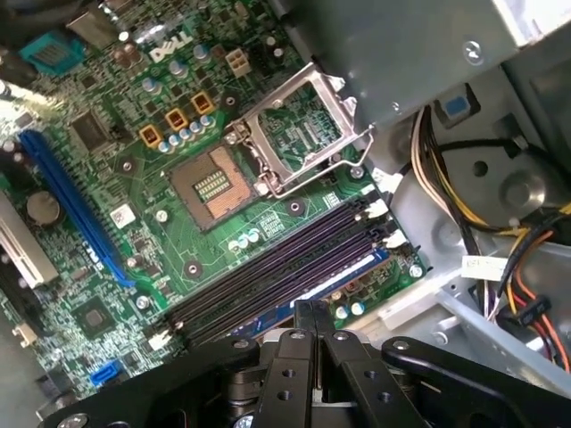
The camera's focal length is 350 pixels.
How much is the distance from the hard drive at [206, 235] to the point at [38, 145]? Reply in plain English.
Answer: No hard drive in view, so I can't say.
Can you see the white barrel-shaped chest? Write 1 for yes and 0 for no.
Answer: 0
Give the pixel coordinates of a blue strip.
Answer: [326, 285]
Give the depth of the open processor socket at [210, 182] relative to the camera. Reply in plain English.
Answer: The z-distance from the camera to the open processor socket at [210, 182] is 0.215 m.
